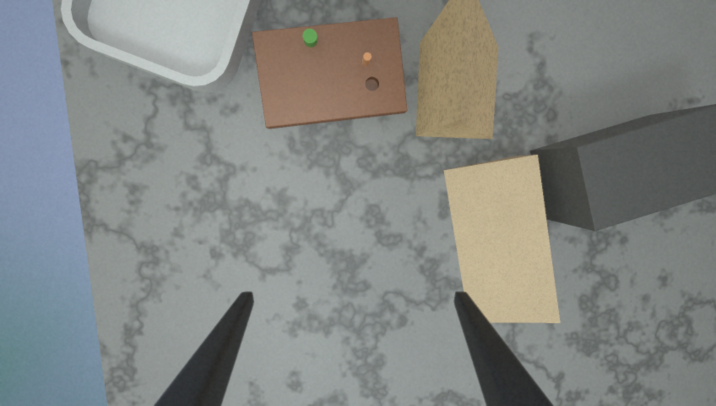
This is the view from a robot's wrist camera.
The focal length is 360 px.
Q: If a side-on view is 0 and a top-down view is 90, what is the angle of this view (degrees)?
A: 83
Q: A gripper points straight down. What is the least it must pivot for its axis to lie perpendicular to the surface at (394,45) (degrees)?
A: 0
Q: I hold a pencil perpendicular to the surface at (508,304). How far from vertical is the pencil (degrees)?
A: 27
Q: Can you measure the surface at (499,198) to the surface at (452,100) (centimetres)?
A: 11
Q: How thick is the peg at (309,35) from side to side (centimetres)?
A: 1
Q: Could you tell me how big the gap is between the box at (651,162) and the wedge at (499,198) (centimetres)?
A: 1
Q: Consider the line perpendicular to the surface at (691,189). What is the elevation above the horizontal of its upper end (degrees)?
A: 90
